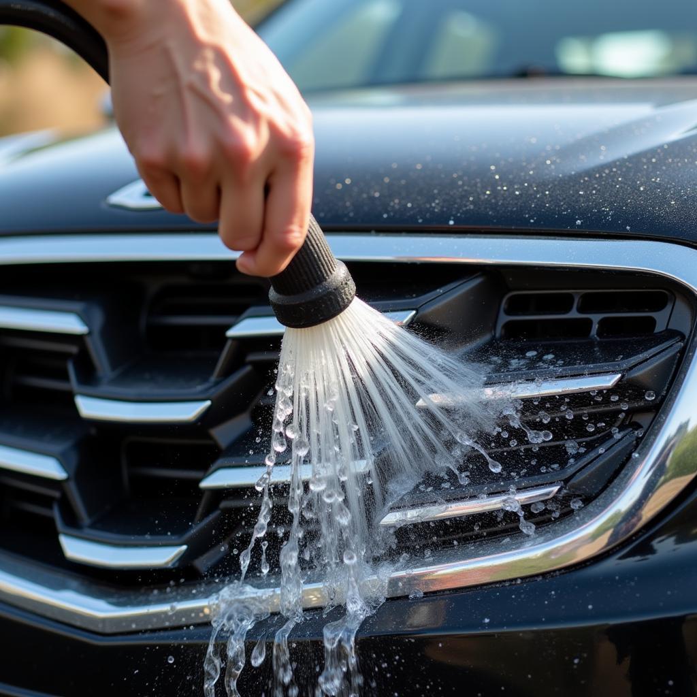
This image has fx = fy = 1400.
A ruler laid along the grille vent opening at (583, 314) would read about 0.100 metres.
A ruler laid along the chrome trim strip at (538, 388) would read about 0.114 metres.
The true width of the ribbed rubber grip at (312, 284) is 0.040 metres.
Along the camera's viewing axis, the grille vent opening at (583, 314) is 0.814 metres out.
